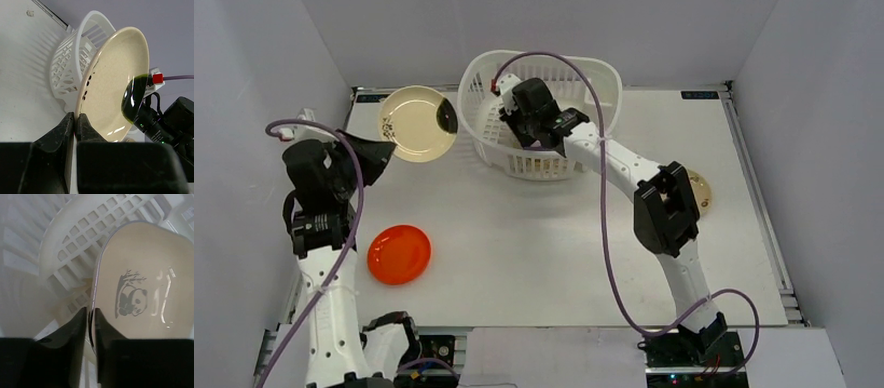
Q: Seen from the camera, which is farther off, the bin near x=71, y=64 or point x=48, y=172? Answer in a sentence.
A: Between the bin near x=71, y=64 and point x=48, y=172, the one lying at greater depth is the bin near x=71, y=64.
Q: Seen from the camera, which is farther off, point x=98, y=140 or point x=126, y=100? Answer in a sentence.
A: Between point x=98, y=140 and point x=126, y=100, the one lying at greater depth is point x=126, y=100.
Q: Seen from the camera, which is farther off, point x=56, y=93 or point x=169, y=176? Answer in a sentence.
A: Between point x=56, y=93 and point x=169, y=176, the one lying at greater depth is point x=56, y=93.
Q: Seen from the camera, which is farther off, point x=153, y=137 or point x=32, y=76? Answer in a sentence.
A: Between point x=153, y=137 and point x=32, y=76, the one lying at greater depth is point x=32, y=76.
